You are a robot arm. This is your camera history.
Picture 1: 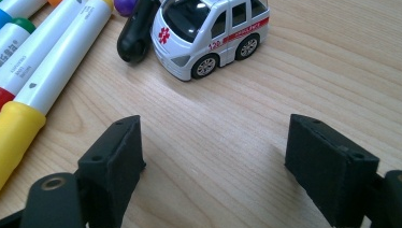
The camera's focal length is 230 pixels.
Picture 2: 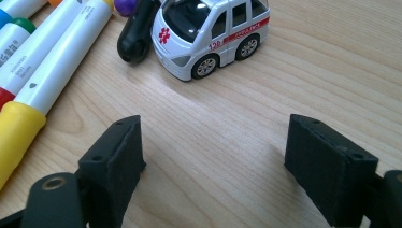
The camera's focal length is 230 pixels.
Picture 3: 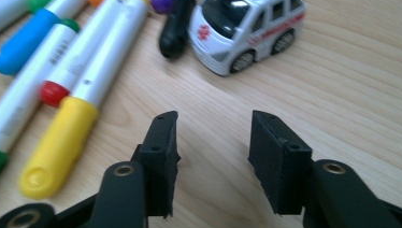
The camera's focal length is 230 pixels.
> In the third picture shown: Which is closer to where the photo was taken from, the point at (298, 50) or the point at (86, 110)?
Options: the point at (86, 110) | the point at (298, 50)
the point at (86, 110)
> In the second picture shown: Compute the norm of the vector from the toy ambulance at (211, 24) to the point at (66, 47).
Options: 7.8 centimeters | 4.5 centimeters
7.8 centimeters
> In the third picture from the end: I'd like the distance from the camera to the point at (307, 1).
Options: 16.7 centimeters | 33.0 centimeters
16.7 centimeters
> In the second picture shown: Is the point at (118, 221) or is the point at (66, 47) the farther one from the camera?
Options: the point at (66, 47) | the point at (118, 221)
the point at (66, 47)
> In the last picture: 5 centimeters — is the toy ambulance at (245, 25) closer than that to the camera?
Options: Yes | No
No
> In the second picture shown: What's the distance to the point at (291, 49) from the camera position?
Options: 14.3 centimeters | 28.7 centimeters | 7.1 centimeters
14.3 centimeters
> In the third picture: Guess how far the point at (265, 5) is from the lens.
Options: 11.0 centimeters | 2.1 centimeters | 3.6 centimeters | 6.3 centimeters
11.0 centimeters
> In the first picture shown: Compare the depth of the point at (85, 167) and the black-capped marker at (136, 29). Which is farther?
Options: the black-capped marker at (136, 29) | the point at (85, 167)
the black-capped marker at (136, 29)
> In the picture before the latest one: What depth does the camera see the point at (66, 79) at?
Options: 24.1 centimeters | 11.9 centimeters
11.9 centimeters
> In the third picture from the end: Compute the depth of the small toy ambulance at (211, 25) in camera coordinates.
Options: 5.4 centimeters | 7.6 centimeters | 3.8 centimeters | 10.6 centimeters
10.6 centimeters
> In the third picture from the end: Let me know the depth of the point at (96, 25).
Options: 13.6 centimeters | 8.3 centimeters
13.6 centimeters
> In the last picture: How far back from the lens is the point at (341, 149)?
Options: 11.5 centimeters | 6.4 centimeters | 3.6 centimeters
11.5 centimeters
